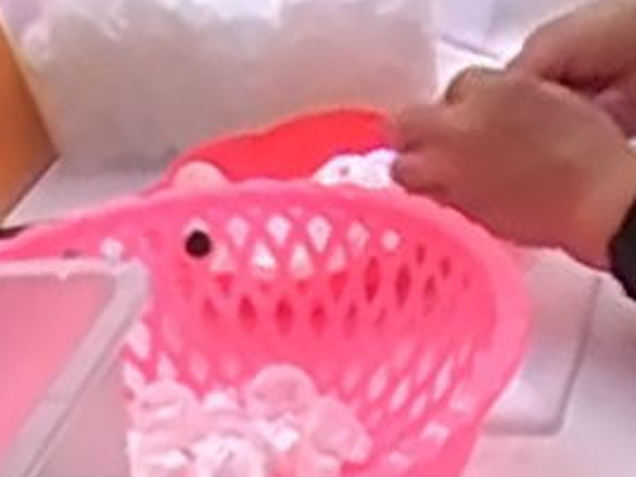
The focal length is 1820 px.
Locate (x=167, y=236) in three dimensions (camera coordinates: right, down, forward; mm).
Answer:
(-72, -1, 867)

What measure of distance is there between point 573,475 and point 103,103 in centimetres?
42.4

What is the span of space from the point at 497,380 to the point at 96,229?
266mm

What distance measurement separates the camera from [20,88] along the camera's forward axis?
1.101 m

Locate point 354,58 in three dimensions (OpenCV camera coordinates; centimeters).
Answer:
(2.1, -10.2, 103.4)

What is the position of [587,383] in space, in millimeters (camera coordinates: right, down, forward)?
(120, 65, 824)

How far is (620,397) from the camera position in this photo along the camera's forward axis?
0.821m

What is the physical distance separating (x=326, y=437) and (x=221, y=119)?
0.361 metres

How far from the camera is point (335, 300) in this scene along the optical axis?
851 millimetres

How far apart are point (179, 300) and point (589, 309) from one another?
19.4 centimetres

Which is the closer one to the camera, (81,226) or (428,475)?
(428,475)

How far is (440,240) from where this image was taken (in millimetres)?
796

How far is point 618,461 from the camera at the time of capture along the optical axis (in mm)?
799

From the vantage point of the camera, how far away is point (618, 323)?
84.2cm

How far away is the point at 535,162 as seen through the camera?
834mm

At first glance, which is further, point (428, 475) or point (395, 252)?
point (395, 252)

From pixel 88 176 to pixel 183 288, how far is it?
0.250 metres

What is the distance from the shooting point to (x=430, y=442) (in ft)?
2.155

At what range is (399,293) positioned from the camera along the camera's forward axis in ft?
2.713

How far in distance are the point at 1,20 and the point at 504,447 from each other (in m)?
0.434
